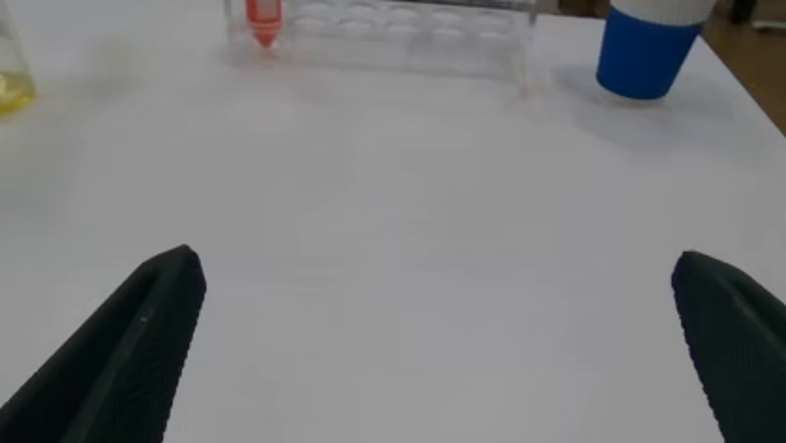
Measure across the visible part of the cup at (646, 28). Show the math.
Real span ≈ 6.6 cm
Endpoints: (607, 21), (697, 37)
Apparent span = sqrt((697 - 607)^2 + (37 - 21)^2) = 91 px
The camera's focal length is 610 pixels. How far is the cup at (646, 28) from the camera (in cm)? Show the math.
Depth = focal length * real span / apparent span = 610 * 6.6 / 91 = 44.2 cm
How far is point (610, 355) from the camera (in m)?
0.30
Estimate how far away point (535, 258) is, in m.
0.34
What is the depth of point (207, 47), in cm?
51.8
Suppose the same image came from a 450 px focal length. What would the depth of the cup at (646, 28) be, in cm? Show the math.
Depth = focal length * real span / apparent span = 450 * 6.6 / 91 = 32.6 cm
